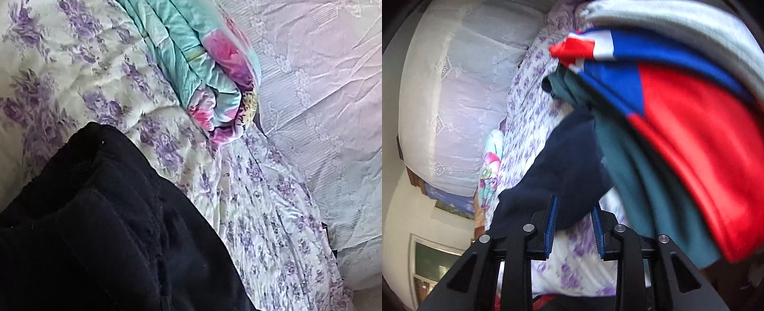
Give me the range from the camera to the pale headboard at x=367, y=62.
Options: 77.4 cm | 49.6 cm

77.4 cm

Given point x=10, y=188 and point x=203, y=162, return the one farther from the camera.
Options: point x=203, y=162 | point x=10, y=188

point x=203, y=162

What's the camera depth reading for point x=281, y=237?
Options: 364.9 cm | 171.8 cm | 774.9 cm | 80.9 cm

80.9 cm

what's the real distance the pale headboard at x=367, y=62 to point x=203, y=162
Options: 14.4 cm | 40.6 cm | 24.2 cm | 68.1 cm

68.1 cm

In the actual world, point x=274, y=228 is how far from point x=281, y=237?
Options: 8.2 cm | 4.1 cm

4.1 cm

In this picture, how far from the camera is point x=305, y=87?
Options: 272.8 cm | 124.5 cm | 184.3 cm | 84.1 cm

84.1 cm

